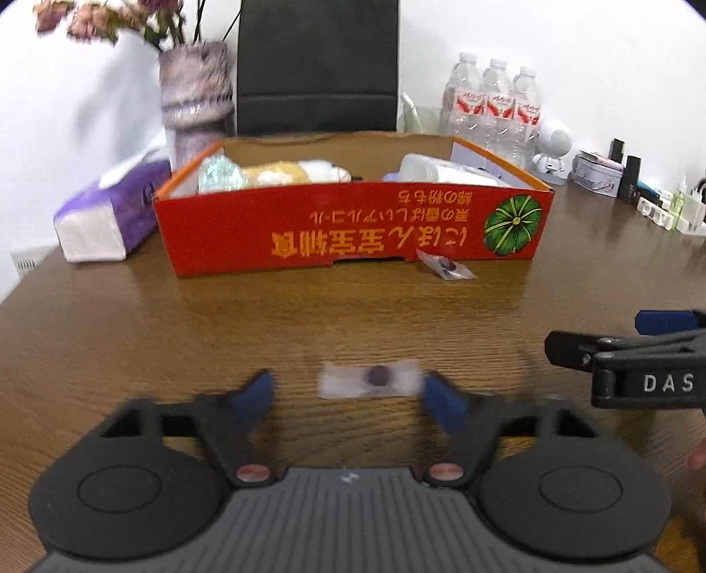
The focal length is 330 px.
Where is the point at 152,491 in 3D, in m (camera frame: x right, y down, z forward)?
(-0.038, 0.037, 0.046)

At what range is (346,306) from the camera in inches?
8.63

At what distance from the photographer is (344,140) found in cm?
40.0

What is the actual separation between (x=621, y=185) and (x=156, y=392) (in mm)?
865

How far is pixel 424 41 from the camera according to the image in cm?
46.2

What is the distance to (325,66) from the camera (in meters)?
0.41

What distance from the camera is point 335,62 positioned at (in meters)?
0.41

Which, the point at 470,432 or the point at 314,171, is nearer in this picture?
the point at 470,432

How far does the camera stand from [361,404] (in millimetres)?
157

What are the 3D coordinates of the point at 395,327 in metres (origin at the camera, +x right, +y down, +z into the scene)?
(0.027, 0.019, 0.203)

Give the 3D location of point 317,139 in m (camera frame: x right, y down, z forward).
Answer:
(-0.044, -0.204, 0.396)

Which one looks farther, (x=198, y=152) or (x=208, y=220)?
(x=198, y=152)

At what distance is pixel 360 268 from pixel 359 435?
0.467ft

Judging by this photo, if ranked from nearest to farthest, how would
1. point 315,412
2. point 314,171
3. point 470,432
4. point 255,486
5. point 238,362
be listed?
point 255,486, point 470,432, point 315,412, point 238,362, point 314,171

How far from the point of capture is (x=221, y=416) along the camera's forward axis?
8.3 cm

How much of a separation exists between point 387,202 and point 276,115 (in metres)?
0.34

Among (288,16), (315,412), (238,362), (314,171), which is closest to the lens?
(315,412)

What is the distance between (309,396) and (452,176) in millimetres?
184

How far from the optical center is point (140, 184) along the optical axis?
0.28m

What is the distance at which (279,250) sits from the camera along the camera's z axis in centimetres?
24.2

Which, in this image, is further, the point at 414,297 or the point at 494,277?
the point at 494,277

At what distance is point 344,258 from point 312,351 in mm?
94
